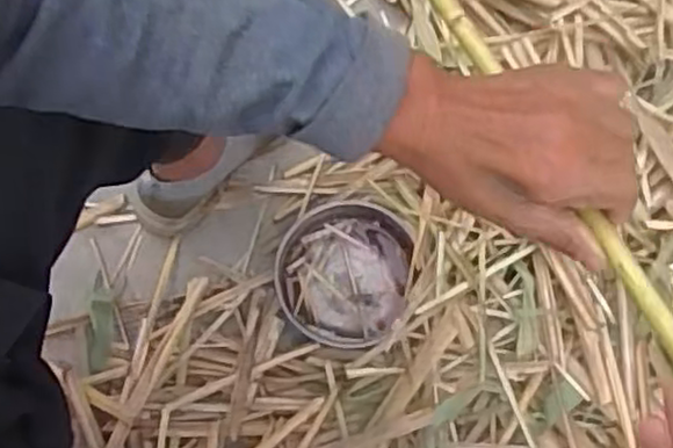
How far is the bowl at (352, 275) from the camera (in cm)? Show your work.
Edges: (343, 201), (343, 349)
Real size ≈ 16.7 cm
Size in pixels = 349 - 201 = 148 px
Focal length ≈ 810 px
Depth = focal length · real size / size in pixels = 810 · 16.7 / 148 = 91.4 cm
